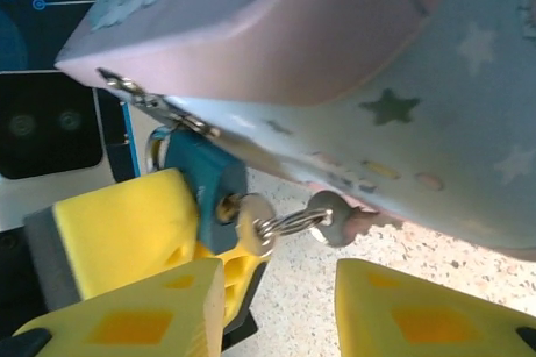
Laterally, the thin metal key at [347, 222] lies away from the gripper tips by 1.5 centimeters right.
The TCP, moving up or down in the tool frame to center on the thin metal key at [347, 222], needs to go 0.5 centimeters up.
The along-axis distance from the fingertips to the thin metal key at [347, 222] works out to 1.2 centimeters.
